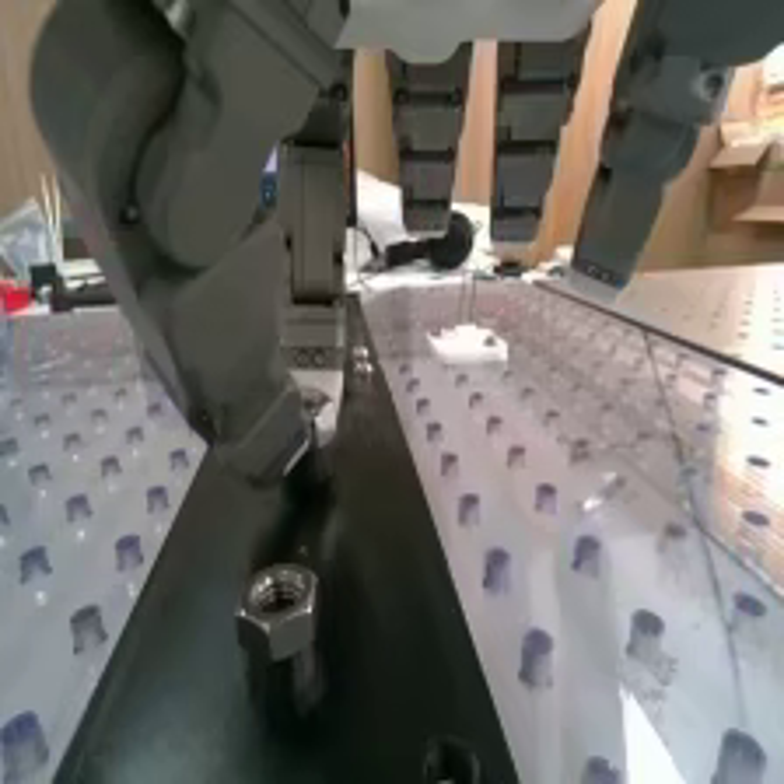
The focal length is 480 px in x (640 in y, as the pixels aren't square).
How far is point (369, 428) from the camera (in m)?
0.17
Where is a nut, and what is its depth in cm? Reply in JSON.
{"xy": [285, 617], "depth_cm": 7.7}
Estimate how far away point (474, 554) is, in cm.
12.6
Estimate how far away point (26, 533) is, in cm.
14.2
